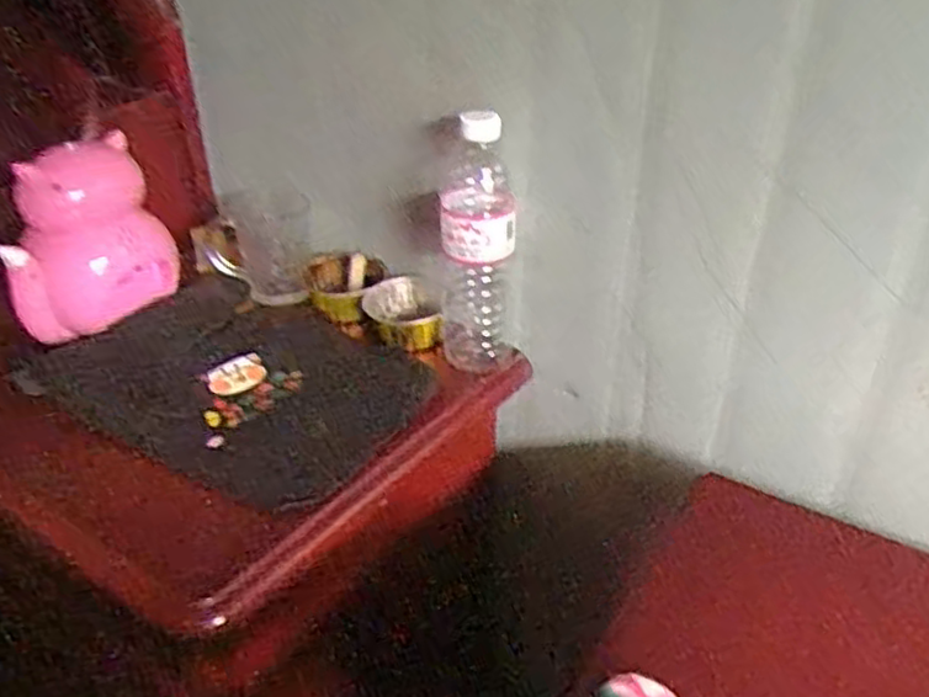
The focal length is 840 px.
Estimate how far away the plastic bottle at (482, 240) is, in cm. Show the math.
Opposite edges: (477, 109), (477, 373)
True span: about 22.2 cm
Span in pixels = 373 - 109 = 264 px
Depth = focal length * true span / span in pixels = 840 * 22.2 / 264 = 70.6 cm
